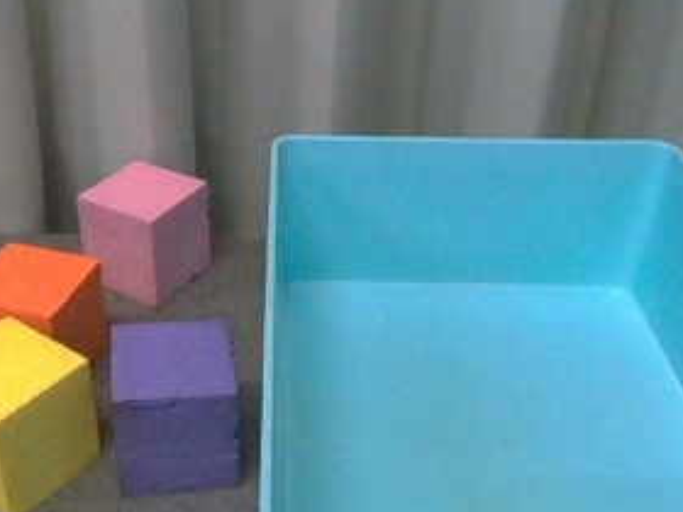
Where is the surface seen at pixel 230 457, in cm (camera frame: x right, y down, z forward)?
(-5.3, 9.6, 46.2)

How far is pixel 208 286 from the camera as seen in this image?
632 millimetres

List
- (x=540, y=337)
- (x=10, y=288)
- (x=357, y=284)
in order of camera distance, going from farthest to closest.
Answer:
(x=357, y=284)
(x=540, y=337)
(x=10, y=288)

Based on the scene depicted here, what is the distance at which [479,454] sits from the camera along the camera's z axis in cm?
50.4

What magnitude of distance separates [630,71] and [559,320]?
0.197m

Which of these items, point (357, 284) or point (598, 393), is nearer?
point (598, 393)

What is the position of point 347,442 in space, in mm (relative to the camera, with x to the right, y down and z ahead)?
(2, 96, 504)

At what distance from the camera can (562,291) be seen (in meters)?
0.642

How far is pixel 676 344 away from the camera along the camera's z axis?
0.571 metres

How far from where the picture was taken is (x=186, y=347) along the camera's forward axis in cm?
46.6

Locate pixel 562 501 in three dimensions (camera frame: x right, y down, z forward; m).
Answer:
(0.104, 0.117, 0.480)

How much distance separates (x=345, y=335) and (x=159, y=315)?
0.116 metres

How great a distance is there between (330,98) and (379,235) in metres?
0.103

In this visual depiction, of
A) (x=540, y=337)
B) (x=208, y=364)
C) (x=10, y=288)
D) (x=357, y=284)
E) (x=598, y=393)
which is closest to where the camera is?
(x=208, y=364)

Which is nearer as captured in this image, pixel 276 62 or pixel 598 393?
pixel 598 393

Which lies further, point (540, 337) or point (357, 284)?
point (357, 284)

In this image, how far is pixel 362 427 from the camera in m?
0.514

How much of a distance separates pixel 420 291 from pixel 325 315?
0.069 metres

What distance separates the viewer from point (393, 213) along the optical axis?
0.615 metres

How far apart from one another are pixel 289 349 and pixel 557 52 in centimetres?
25.8

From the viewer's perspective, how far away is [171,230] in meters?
0.598

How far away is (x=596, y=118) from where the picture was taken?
0.713m

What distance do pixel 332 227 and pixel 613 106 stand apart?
23.4 cm
